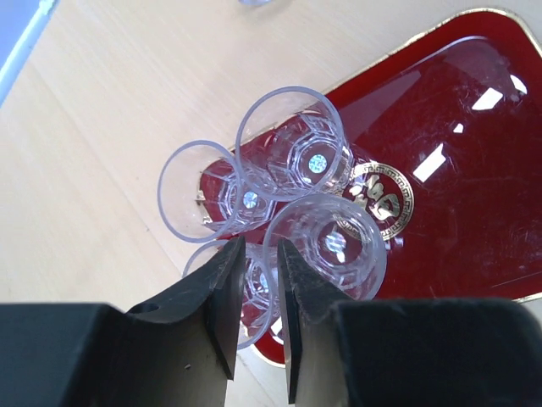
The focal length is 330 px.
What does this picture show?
It shows several clear cups clustered at one end of a shiny dark red tray on a light wooden surface, with a black gripper reaching in from below.
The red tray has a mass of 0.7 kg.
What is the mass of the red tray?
0.7 kg
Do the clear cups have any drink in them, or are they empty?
The clear cups look empty.
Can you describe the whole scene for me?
A glossy dark red tray with a gold rim and a round gold emblem lies on a pale wood-look surface. Four transparent cups are grouped at its left end, partly over the edge. The dark fingers of a gripper come in from the bottom of the view, in front of the cups.
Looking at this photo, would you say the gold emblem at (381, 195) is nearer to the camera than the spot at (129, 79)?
Yes.
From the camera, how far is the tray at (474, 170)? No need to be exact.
About 21 cm.
